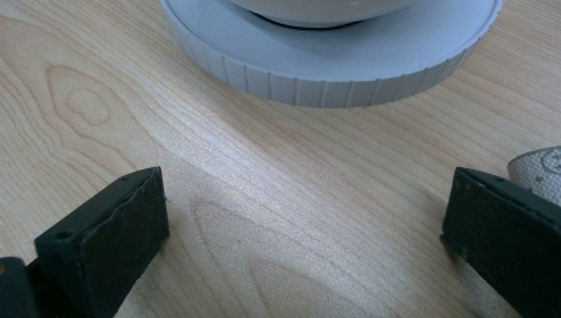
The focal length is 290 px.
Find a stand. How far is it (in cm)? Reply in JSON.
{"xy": [331, 68], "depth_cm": 11.0}
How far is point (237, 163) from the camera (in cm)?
10.6
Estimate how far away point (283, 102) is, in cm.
11.8
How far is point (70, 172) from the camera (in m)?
0.104
